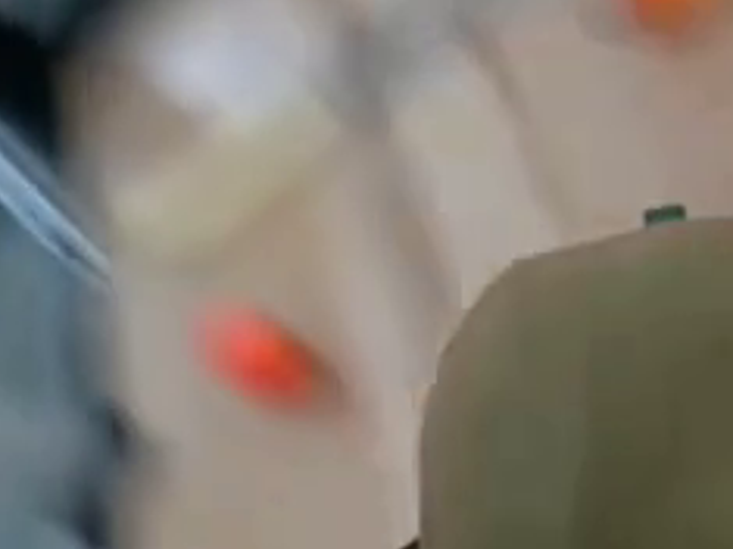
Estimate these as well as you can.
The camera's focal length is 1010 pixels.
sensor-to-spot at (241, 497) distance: 37.0 centimeters
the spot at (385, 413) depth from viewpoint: 32.6 centimeters
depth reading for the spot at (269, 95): 44.5 centimeters
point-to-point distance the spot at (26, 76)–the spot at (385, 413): 33.8 centimeters
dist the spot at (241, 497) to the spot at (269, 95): 17.1 centimeters
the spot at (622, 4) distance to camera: 30.2 centimeters
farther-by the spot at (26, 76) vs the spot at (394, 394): 25.2 centimeters
